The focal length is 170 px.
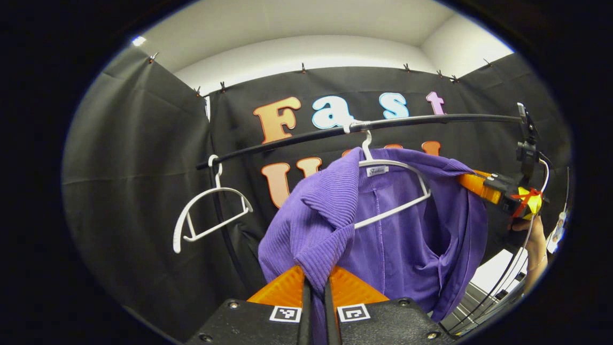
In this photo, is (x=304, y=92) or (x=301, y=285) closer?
(x=301, y=285)

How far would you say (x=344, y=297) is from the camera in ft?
0.233

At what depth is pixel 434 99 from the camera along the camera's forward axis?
760 millimetres

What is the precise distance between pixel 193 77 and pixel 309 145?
1.295 metres

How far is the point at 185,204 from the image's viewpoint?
546 mm

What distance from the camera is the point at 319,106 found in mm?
884

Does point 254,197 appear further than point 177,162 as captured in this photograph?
Yes

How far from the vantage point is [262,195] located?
2.962 ft

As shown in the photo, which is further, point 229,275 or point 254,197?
point 254,197

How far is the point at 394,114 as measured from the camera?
2.860 feet

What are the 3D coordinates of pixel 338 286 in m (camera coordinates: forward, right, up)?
(0.085, 0.019, -0.082)

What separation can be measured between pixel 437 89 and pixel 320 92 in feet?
2.597

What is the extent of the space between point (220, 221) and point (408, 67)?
1.464 m

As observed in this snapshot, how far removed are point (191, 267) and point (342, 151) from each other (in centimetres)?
92.8

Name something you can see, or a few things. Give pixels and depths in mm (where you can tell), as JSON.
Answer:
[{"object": "empty hanger", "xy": [209, 212]}, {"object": "white hanger", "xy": [396, 193]}, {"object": "purple sweater", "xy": [380, 228]}, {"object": "rail", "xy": [359, 127], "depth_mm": 280}]

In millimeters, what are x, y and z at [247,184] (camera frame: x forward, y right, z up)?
(909, -328, -71)

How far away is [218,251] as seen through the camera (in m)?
0.636

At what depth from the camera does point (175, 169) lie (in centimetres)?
53.2
